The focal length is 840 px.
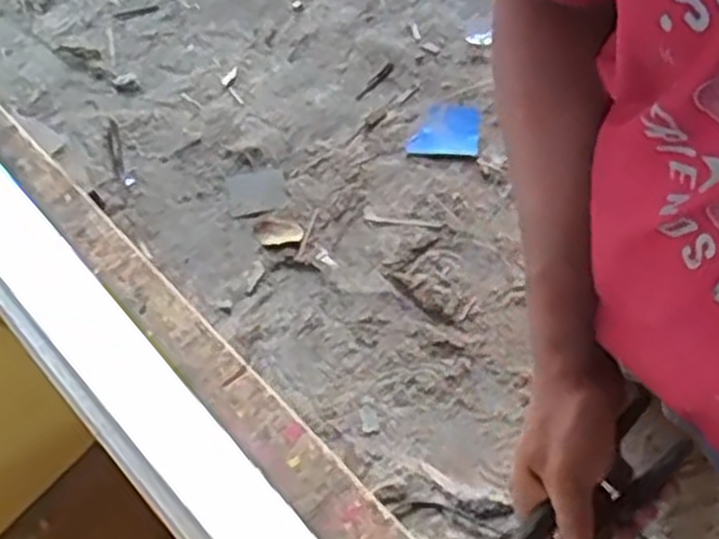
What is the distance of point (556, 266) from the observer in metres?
0.51

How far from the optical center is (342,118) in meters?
1.75

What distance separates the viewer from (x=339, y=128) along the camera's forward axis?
174.6cm

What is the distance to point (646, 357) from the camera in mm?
464

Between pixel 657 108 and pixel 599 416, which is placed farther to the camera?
pixel 599 416

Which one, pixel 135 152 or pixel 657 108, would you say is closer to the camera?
pixel 657 108

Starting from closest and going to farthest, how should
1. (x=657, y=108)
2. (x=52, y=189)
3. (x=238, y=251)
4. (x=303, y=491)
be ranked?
(x=657, y=108), (x=303, y=491), (x=52, y=189), (x=238, y=251)

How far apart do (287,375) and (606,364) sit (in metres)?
1.08

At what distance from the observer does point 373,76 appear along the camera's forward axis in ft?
5.76

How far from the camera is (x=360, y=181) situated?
5.559ft

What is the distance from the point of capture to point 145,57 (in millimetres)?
1864

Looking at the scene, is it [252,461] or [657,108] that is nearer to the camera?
[657,108]

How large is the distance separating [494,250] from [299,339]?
1.314 feet

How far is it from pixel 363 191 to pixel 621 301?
4.062 feet

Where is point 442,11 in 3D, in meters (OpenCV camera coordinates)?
(0.179, -0.561, 1.771)

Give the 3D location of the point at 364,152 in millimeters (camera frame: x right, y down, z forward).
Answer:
(12, -243, 1720)

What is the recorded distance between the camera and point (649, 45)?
317mm

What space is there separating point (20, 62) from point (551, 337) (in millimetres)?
1694

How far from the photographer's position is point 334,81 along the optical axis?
69.80 inches

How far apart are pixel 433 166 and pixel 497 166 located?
0.419 feet

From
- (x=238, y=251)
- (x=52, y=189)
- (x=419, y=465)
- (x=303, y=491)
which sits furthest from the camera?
(x=238, y=251)

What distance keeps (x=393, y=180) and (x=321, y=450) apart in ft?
3.55

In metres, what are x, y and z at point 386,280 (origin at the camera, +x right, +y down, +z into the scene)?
(0.053, 0.020, 1.608)
